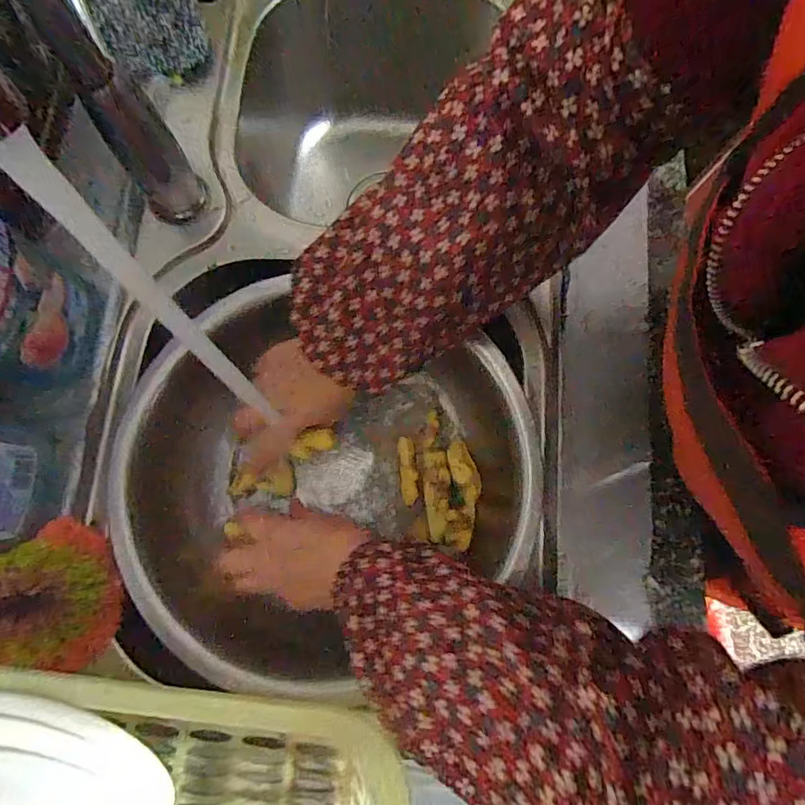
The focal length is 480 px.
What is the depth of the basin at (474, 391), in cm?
43.7
